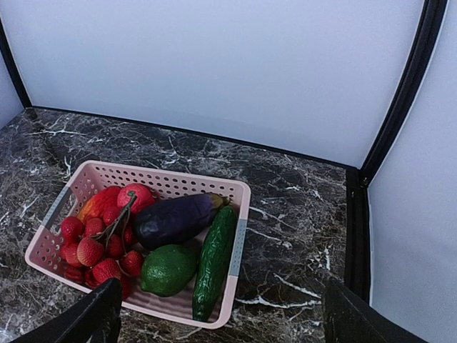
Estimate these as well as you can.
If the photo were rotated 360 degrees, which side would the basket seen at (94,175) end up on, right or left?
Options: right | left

left

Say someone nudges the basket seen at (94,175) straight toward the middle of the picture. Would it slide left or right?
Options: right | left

right

